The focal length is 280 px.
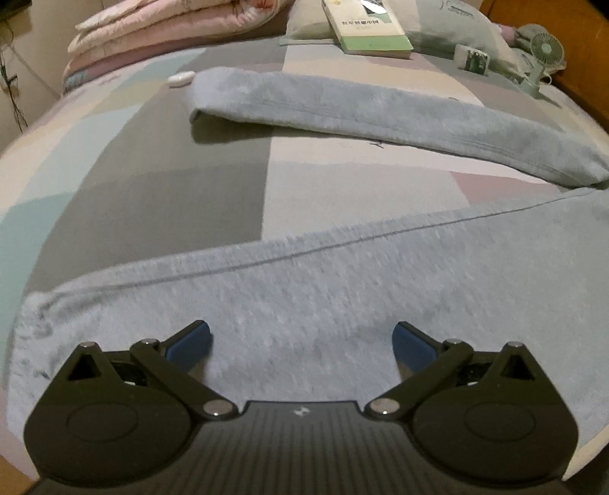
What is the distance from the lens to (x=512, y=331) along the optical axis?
139 mm

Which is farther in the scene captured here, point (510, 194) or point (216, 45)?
point (216, 45)

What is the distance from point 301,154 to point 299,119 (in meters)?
0.04

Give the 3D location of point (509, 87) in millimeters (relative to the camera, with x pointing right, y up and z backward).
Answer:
(513, 417, -457)

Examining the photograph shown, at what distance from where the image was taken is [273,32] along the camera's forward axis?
2.185 feet

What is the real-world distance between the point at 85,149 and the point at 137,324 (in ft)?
1.09

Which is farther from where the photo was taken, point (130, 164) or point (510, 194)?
point (130, 164)

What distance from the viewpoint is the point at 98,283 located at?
0.16m

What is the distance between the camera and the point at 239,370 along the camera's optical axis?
13.7 centimetres

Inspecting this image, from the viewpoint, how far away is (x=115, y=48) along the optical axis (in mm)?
625

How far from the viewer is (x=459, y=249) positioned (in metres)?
0.18

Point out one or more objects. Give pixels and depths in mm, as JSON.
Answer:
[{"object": "small white case", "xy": [180, 79], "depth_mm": 398}, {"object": "folded pink quilt", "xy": [171, 34], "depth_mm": 616}]

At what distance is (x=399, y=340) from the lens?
12.8 centimetres

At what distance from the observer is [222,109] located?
0.24 m

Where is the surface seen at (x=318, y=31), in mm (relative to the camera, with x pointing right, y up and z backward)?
(45, 576, -553)

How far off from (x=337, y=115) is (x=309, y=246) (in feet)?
0.52

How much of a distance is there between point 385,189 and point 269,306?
133 millimetres
